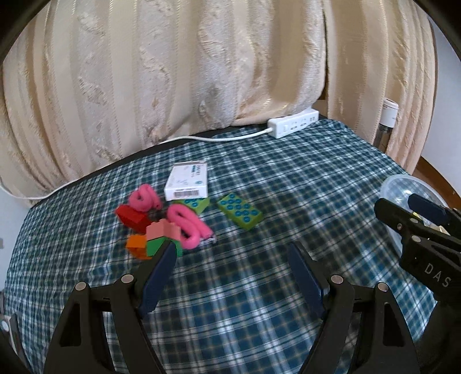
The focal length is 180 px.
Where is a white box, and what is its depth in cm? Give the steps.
Pixel: (189, 181)
Opposite edges: (166, 182), (207, 178)
Apparent size = √((207 - 166)² + (182 - 178)²) = 41 px
Actual size ≈ 6.5 cm
Depth = focal length × actual size / apparent size = 180 × 6.5 / 41 = 28.5 cm
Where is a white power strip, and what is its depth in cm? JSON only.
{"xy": [294, 124], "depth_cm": 40.7}
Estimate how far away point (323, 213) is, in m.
0.23
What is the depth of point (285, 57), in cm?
33.2
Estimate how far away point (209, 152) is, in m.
0.39
